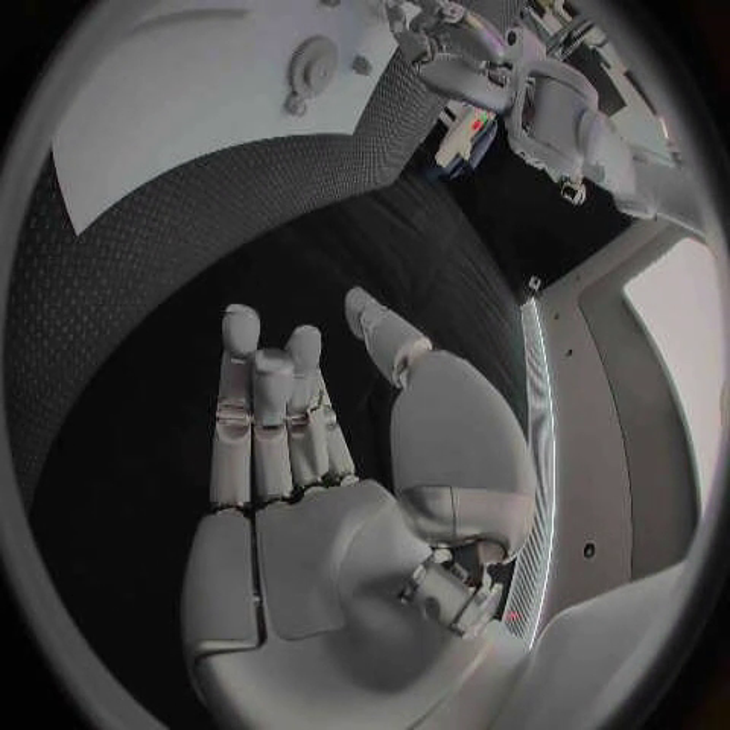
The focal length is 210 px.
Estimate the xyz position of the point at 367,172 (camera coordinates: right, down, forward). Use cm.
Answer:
(2.0, -39.5, 43.9)

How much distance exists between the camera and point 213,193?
0.166 m

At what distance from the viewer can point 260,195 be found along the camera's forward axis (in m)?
0.235

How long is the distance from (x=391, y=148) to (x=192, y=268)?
0.514 meters

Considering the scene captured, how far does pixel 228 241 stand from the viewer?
0.244 meters

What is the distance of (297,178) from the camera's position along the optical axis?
0.891ft

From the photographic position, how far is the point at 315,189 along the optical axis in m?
0.337

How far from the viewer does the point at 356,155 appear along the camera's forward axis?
34.3 cm

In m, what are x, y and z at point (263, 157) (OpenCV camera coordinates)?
(-0.119, -0.207, 0.188)

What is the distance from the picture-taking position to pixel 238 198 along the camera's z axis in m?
0.204

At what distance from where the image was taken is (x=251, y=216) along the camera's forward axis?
25.2cm

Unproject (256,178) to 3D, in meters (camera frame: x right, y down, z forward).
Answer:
(-0.135, -0.195, 0.205)

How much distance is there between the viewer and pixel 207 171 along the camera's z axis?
13.9 centimetres
